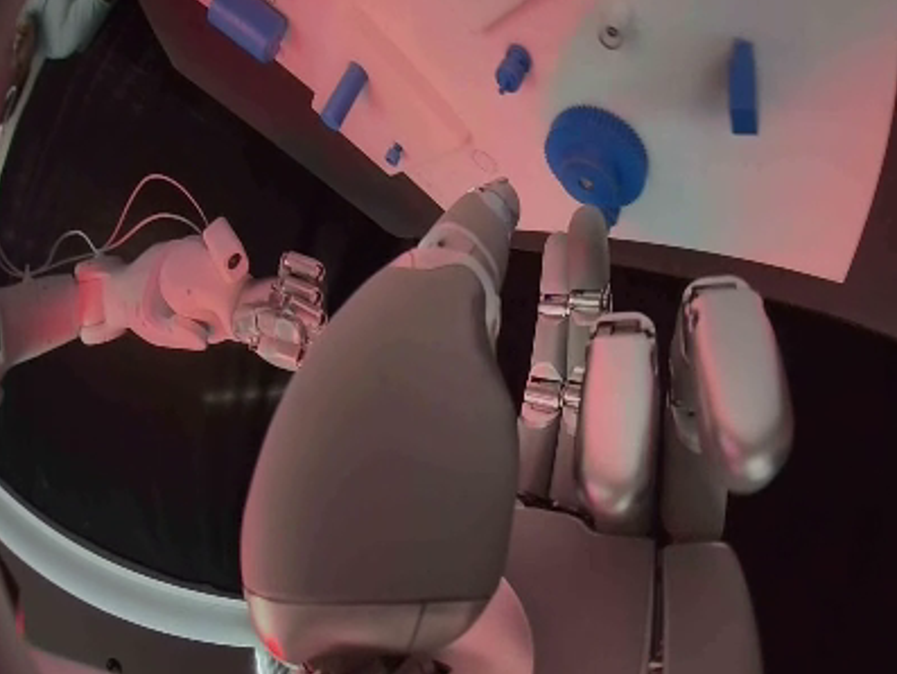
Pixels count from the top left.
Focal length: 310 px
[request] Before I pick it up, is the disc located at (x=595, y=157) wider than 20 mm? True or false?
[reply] true
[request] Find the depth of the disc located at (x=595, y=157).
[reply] 156 mm
